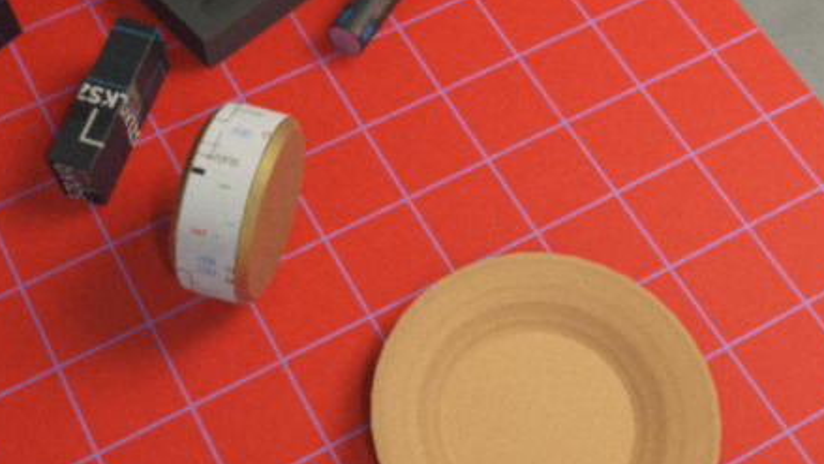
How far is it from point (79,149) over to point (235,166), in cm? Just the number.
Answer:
10.0
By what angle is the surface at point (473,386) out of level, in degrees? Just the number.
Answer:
0
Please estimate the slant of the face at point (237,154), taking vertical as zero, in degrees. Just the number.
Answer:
89
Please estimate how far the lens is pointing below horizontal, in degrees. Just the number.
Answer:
63
